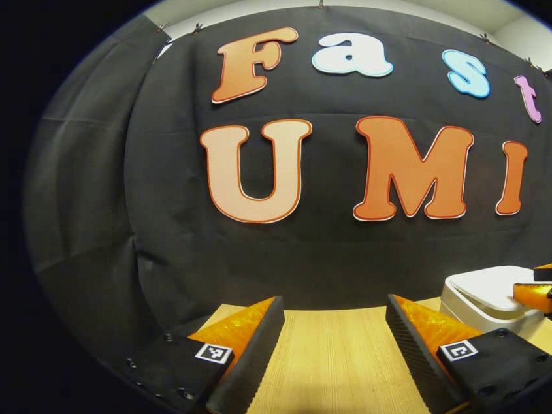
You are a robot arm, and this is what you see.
| greater camera distance (the spot at pixel 264,83, the bare wooden table at 332,367) | The spot at pixel 264,83. |
| closest to lens, the spot at pixel 360,247 or the spot at pixel 191,211 | The spot at pixel 360,247. |
| viewer distance to the spot at pixel 210,79 | 56.8 centimetres. |
| Euclidean the spot at pixel 460,330–the spot at pixel 191,211 | 67.4 centimetres. |
| the spot at pixel 413,331 z distance from camera | 6.8 centimetres. |
| closer: the spot at pixel 360,350 or the spot at pixel 460,330 | The spot at pixel 460,330. |
| the spot at pixel 360,247 ↔ the bare wooden table at 332,367 distance | 36.5 centimetres. |
